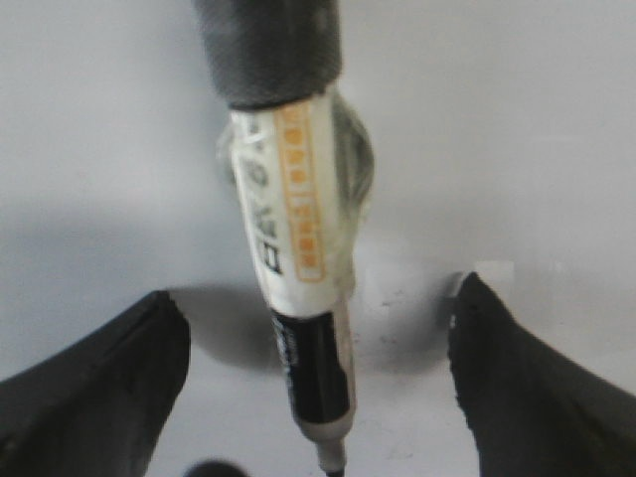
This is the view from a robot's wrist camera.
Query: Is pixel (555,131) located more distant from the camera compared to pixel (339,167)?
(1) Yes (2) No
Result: (1)
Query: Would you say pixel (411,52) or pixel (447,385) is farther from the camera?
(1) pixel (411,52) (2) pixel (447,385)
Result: (2)
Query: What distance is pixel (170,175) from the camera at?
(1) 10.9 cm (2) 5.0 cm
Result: (1)
